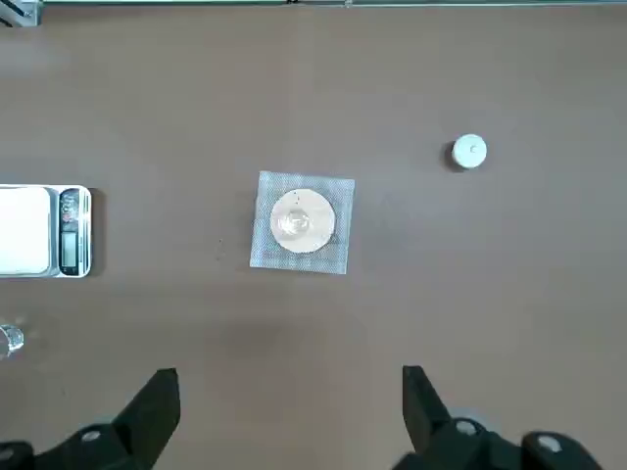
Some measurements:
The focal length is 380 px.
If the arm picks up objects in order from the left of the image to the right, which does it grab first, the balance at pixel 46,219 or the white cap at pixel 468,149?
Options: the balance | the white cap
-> the balance
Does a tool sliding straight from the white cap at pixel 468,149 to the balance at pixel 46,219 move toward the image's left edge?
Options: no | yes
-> yes
